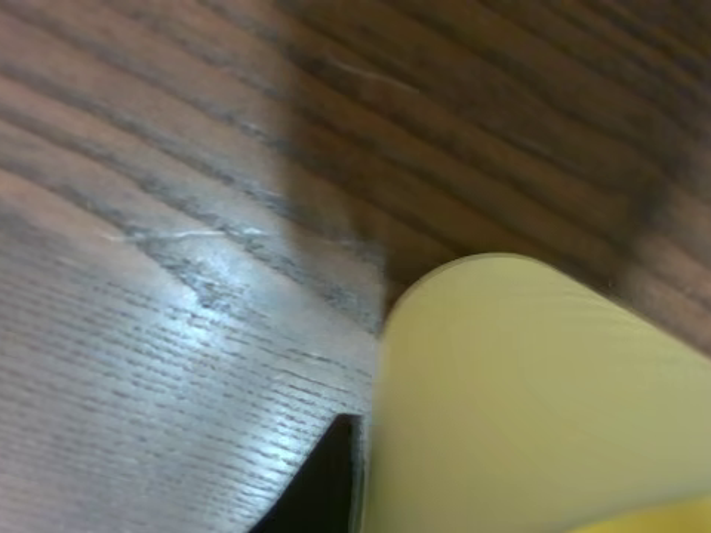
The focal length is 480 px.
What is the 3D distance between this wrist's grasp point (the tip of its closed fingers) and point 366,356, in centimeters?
4.0

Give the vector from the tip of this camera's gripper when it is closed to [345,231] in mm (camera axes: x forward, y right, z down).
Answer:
(27, -5, -43)

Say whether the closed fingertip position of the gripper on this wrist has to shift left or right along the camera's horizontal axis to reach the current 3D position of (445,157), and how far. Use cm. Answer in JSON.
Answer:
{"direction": "right", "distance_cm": 1.9}

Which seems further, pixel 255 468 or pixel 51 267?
pixel 255 468

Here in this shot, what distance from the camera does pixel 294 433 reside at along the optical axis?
0.469 ft

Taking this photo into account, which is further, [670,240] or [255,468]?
[255,468]

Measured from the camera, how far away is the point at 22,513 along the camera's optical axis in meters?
0.149

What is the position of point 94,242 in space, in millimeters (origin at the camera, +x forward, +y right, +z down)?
(121, -65, -6)

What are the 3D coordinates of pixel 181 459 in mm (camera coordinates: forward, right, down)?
(145, -52, 58)

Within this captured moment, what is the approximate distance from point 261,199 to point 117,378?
0.215 feet

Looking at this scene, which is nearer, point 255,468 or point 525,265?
point 525,265

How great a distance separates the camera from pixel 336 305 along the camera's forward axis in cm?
12.9

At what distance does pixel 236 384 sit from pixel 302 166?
6.4cm

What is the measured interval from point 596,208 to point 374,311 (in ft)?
0.211

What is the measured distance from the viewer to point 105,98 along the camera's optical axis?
110 mm

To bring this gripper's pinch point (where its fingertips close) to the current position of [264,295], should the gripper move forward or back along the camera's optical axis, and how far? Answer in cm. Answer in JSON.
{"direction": "forward", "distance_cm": 3.3}

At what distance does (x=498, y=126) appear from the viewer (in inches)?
4.51

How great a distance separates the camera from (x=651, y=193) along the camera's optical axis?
0.121 metres

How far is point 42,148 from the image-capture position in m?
0.113

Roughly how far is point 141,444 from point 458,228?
0.362 feet

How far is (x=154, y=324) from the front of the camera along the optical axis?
130mm

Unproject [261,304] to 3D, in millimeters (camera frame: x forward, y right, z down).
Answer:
(129, -25, 10)

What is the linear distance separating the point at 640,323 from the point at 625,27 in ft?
0.259

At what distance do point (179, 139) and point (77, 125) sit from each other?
0.023 m

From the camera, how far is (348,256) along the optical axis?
0.124m
